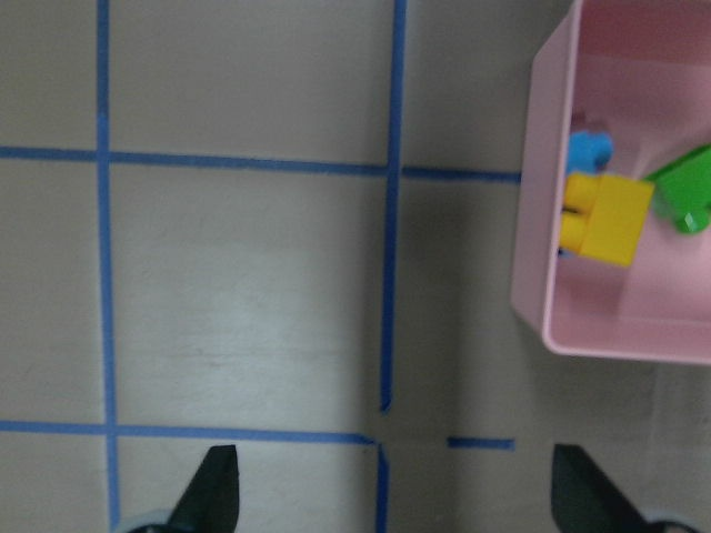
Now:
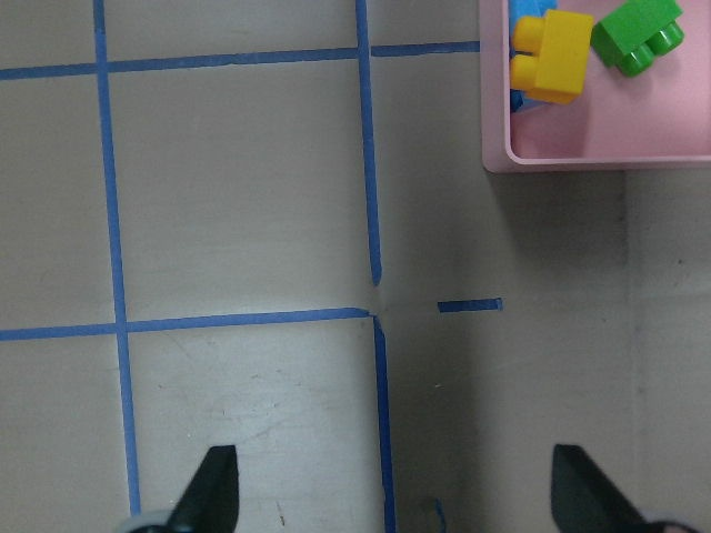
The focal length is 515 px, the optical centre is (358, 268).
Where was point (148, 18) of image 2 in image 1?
[160, 103]
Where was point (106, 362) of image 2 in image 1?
[93, 463]
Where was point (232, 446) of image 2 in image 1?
on the gripper
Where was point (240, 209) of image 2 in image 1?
[246, 321]
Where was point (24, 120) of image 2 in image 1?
[18, 203]
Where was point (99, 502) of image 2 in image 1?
out of view
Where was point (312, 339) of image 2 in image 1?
[311, 461]
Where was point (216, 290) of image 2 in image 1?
[213, 402]
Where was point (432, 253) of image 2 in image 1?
[447, 387]
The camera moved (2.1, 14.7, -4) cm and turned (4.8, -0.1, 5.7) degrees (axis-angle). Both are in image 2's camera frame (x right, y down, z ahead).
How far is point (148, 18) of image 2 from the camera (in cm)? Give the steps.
Match in image 1: (160, 103)
Lens distortion: small
Without the rotation = (160, 103) rotated by (-4.8, 0.1, -5.7) degrees = (152, 169)
Parallax in y = 169 - 18 = 151 px
Pixels from centre = 169 - 268 = -99 px
Depth = (focal length * move down - pixels from centre * move ahead) / parallax = (515 * 14.7 - (-99) * (-4)) / 151 = (7570.5 - 396) / 151 = 7174.5 / 151 = 47.5 cm
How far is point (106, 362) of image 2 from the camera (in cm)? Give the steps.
Match in image 1: (93, 463)
Lens distortion: small
Without the rotation = (93, 463) rotated by (-4.8, 0.1, -5.7) degrees = (108, 541)
Parallax in y = 541 - 362 = 179 px
Pixels from centre = 541 - 268 = 273 px
Depth = (focal length * move down - pixels from centre * move ahead) / parallax = (515 * 14.7 - 273 * (-4)) / 179 = (7570.5 - (-1092)) / 179 = 8662.5 / 179 = 48.4 cm
